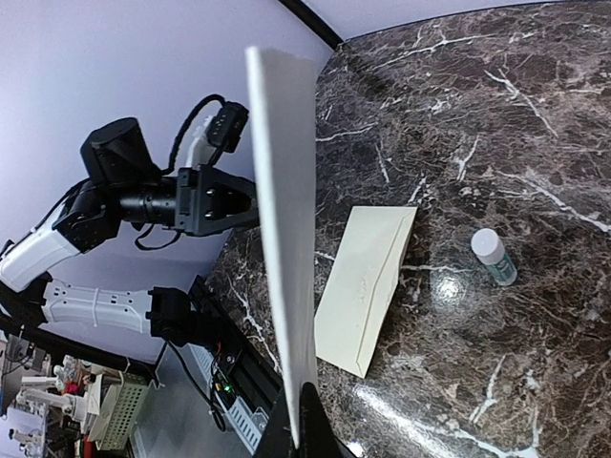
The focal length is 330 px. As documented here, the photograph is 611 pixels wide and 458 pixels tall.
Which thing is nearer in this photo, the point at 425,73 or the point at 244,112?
the point at 244,112

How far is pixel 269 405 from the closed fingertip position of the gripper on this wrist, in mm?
395

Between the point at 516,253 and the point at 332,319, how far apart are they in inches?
9.52

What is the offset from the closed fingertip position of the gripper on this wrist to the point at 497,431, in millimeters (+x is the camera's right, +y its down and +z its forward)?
(180, 130, 123)

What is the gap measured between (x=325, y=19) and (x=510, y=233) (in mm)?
736

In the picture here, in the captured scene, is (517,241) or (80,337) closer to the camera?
(517,241)

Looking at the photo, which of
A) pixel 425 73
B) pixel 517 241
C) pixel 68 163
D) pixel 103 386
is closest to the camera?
pixel 517 241

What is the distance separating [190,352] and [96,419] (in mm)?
373

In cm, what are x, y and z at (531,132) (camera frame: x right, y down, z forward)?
(27.6, -11.5, 30.6)

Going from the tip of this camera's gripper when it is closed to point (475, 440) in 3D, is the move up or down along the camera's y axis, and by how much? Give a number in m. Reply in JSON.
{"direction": "down", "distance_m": 0.142}

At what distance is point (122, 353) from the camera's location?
0.701 meters

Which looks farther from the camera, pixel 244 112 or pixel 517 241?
pixel 244 112

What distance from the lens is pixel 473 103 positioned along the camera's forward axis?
386mm

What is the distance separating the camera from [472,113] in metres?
0.382

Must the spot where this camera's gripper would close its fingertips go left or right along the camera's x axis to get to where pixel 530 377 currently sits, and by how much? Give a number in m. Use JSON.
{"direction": "right", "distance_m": 0.207}

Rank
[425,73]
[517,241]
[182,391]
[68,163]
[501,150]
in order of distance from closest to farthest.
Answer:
[517,241]
[501,150]
[425,73]
[68,163]
[182,391]

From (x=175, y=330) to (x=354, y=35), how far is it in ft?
2.621

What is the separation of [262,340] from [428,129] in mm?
411

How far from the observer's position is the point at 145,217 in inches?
13.09

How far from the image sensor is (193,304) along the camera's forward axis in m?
0.716

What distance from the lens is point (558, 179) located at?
26.4 cm

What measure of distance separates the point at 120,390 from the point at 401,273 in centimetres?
73.9

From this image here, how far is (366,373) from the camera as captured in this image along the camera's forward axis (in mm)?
348

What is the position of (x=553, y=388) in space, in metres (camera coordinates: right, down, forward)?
(0.221, 0.137, 0.198)

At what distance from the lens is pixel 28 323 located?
0.405 meters

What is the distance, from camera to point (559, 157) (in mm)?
269

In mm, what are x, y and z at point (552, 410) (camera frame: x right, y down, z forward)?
(218, 155, 190)
